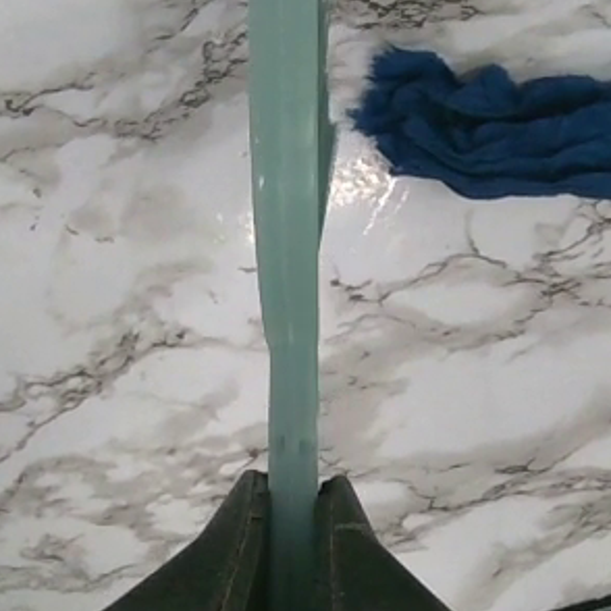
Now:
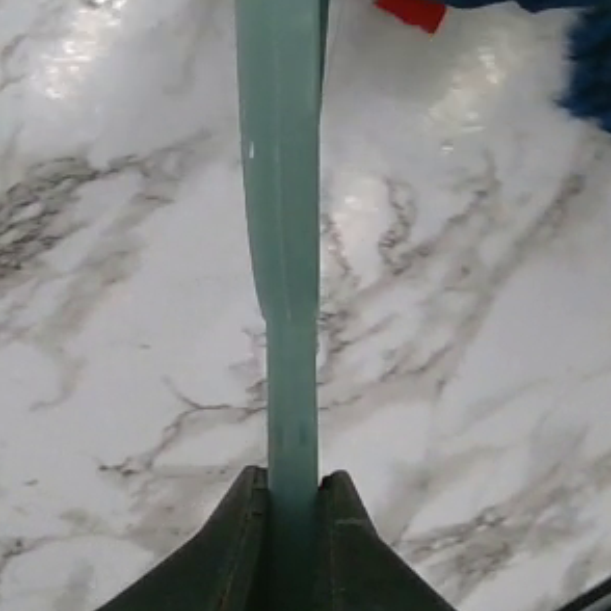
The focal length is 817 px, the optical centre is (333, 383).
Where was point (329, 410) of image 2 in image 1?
[589, 309]
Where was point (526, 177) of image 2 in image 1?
out of view
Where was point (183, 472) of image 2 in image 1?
[410, 318]
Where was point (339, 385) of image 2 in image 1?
out of view
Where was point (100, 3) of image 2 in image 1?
out of view
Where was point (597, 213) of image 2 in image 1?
out of view
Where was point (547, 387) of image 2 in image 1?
out of view
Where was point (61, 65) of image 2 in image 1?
out of view
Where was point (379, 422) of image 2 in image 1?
out of view
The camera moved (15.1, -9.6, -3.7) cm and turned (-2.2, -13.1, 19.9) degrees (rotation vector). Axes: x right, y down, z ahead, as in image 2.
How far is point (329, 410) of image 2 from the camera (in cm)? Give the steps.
Same point in image 1: (589, 309)
Lens distortion: small
With the camera's turn undone = (589, 309) rotated by (2.2, 13.1, -19.9) degrees = (760, 142)
Shift in x = 760 - 329 = 431 px
Pixels from centre = 760 - 333 = 427 px
Depth = (focal length * move right - pixels from centre * move ahead) / shift = (817 * 15.1 - 427 * (-3.7)) / 431 = (12336.7 - (-1579.9)) / 431 = 13916.6 / 431 = 32.3 cm
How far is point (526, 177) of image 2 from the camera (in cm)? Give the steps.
Same point in image 1: out of view, so can't triangulate
Estimated depth ≈ 26.3 cm
